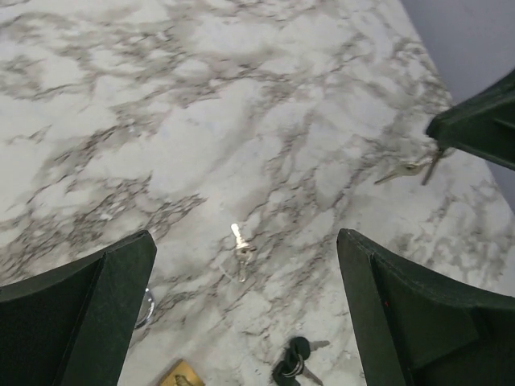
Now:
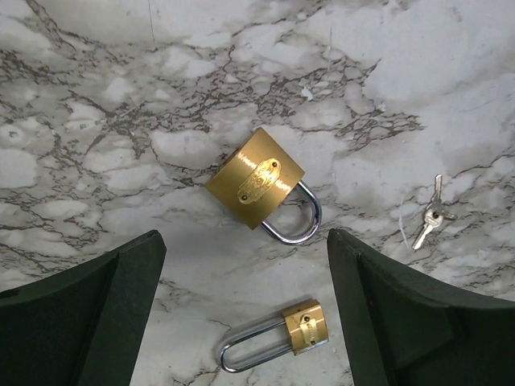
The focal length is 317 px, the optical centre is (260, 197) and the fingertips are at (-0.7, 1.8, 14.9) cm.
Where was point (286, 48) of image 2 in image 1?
[76, 193]
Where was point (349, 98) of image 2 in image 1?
[140, 205]
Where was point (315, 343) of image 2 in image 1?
out of view
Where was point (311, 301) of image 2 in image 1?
[177, 362]
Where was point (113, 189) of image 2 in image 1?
out of view
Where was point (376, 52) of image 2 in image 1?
[147, 167]
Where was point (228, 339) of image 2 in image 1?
out of view
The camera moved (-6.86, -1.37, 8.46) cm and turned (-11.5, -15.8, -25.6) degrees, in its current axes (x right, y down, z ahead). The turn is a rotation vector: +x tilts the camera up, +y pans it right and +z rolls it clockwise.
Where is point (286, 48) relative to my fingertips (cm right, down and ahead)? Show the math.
Same point in image 1: (76, 193)
Lens distortion: small
Without the rotation = (76, 193) rotated by (11.5, 15.8, 25.6) degrees = (203, 77)
Shift in x = 203 - 286 = -83 px
Pixels from centre = 203 - 260 = -57 px
Depth = (focal length · move right - pixels from centre · move ahead) / shift = (317 · (-6.86) - (-57) · 8.46) / (-83) = (-2174.62 - (-482.22)) / (-83) = -1692.4 / (-83) = 20.4 cm
Right of the camera = (x - centre x) · depth / focal length = (286 - 260) · 20.4 / 317 = 1.7 cm
Down from the camera = (y - centre y) · depth / focal length = (48 - 197) · 20.4 / 317 = -9.6 cm
From the fingertips = (right, down, depth) - fingertips = (1.7, -9.6, 20.4) - (-0.7, 1.8, 14.9) = (2.4, -11.4, 5.5) cm
Would the fingertips close on that exact spot? no
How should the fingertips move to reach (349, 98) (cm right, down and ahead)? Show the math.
Same point in image 1: (140, 205)
Lens distortion: small
Without the rotation = (140, 205) rotated by (11.5, 15.8, 25.6) degrees = (250, 111)
Shift in x = 250 - 349 = -99 px
Pixels from centre = 250 - 260 = -10 px
Depth = (focal length · move right - pixels from centre · move ahead) / shift = (317 · (-6.86) - (-10) · 8.46) / (-99) = (-2174.62 - (-84.6)) / (-99) = -2090.02 / (-99) = 21.1 cm
Right of the camera = (x - centre x) · depth / focal length = (349 - 260) · 21.1 / 317 = 5.9 cm
Down from the camera = (y - centre y) · depth / focal length = (98 - 197) · 21.1 / 317 = -6.6 cm
From the fingertips = (right, down, depth) - fingertips = (5.9, -6.6, 21.1) - (-0.7, 1.8, 14.9) = (6.6, -8.4, 6.2) cm
Would the fingertips close on that exact spot? no
